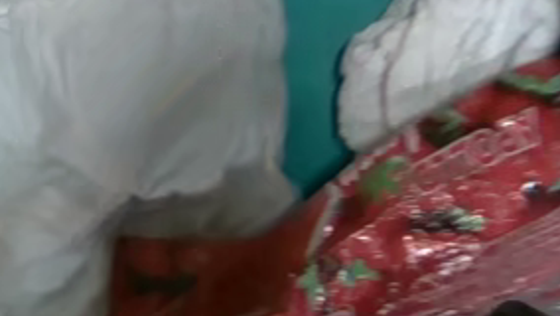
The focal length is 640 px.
point 397,214 observed depth: 14.7 cm
measured depth of point 332,155: 17.9 cm
point 62,279 to point 113,24 straight line: 6.7 cm
sensor-to-point 233,247 distance: 15.9 cm
depth at point 62,279: 16.4 cm
depth of point 168,135: 16.0 cm
point 168,135 / point 397,214 distance: 5.8 cm
